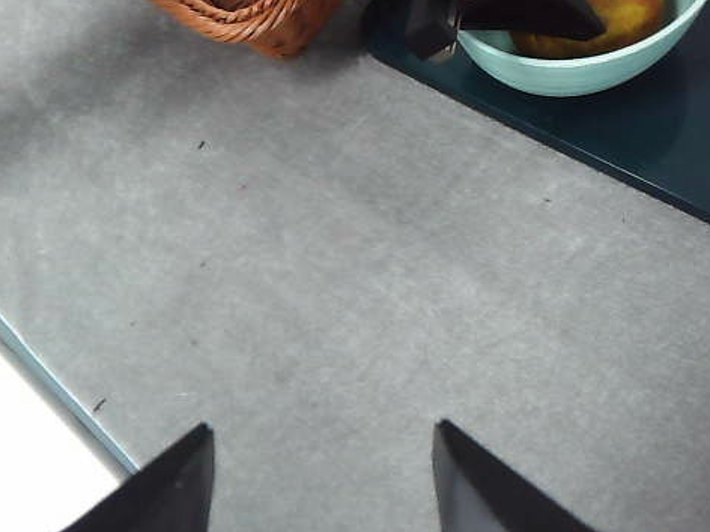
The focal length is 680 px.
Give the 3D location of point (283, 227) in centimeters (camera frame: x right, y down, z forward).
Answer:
(-3.8, -2.1, 36.2)

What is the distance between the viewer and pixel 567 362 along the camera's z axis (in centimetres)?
30.0

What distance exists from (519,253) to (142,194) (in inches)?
8.59

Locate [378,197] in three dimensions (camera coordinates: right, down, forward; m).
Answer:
(0.012, -0.036, 0.354)

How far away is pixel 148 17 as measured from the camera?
44.9cm

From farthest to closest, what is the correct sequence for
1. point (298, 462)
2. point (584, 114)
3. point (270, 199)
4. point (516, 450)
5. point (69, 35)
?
point (69, 35)
point (270, 199)
point (584, 114)
point (298, 462)
point (516, 450)

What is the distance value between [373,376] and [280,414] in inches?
1.92

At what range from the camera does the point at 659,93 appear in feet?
1.09

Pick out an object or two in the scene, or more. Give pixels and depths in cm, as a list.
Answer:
- bowl [590,75]: 29.9 cm
- bare grey desk [325,254]: 34.9 cm

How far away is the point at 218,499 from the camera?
315 millimetres

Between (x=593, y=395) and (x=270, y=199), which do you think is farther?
(x=270, y=199)

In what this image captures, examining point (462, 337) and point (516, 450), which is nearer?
point (516, 450)

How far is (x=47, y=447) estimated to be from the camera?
1.142ft

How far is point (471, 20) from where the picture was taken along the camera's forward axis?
30.1cm

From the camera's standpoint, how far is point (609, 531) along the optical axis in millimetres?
272

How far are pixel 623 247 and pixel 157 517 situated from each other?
0.27 meters

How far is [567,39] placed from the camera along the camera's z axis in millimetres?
312

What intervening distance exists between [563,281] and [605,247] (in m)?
0.03
